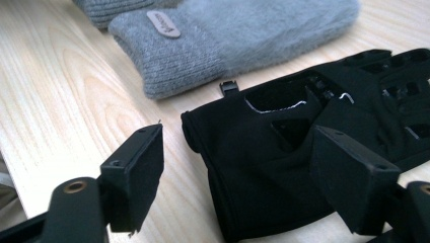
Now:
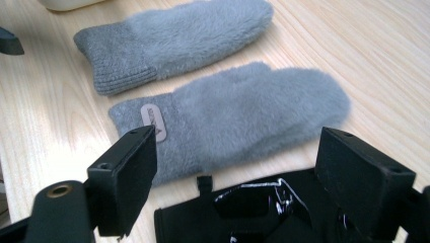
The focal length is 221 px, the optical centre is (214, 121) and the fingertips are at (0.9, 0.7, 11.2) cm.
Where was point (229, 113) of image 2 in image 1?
[243, 11]
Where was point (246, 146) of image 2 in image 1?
[269, 36]
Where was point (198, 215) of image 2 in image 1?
[229, 110]
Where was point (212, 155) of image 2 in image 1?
[234, 48]
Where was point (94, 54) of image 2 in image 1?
out of view
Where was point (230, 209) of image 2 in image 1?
[265, 102]
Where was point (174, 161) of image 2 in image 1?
[195, 55]
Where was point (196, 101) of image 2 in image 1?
[204, 7]
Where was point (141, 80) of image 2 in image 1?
[137, 2]
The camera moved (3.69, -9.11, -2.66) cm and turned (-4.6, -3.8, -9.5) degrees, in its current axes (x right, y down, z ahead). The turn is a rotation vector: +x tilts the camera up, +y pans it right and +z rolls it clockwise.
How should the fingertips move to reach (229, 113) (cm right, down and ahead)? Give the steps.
In image 1: (243, 11)
Lens distortion: small
Without the rotation = (243, 11) rotated by (4.6, 3.8, 9.5) degrees = (280, -6)
Shift in y = -6 - 113 = -119 px
Pixels from centre = -6 - 121 = -127 px
Depth = (focal length · move down - pixels from centre · move ahead) / shift = (221 · (-9.11) - (-127) · (-2.66)) / (-119) = (-2013.31 - 337.82) / (-119) = -2351.13 / (-119) = 19.8 cm
Right of the camera = (x - centre x) · depth / focal length = (229 - 214) · 19.8 / 221 = 1.3 cm
Down from the camera = (y - centre y) · depth / focal length = (113 - 121) · 19.8 / 221 = -0.7 cm
From the fingertips = (right, down, depth) - fingertips = (1.3, -0.7, 19.8) - (0.9, 0.7, 11.2) = (0.4, -1.4, 8.6) cm
Would the fingertips close on that exact spot? no
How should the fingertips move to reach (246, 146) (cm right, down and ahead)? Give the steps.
In image 1: (269, 36)
Lens distortion: small
Without the rotation = (269, 36) rotated by (4.6, 3.8, 9.5) degrees = (303, 25)
Shift in y = 25 - 146 = -121 px
Pixels from centre = 25 - 121 = -96 px
Depth = (focal length · move down - pixels from centre · move ahead) / shift = (221 · (-9.11) - (-96) · (-2.66)) / (-121) = (-2013.31 - 255.36) / (-121) = -2268.67 / (-121) = 18.7 cm
Right of the camera = (x - centre x) · depth / focal length = (246 - 214) · 18.7 / 221 = 2.7 cm
Down from the camera = (y - centre y) · depth / focal length = (146 - 121) · 18.7 / 221 = 2.1 cm
From the fingertips = (right, down, depth) - fingertips = (2.7, 2.1, 18.7) - (0.9, 0.7, 11.2) = (1.8, 1.4, 7.5) cm
Would the fingertips close on that exact spot? no
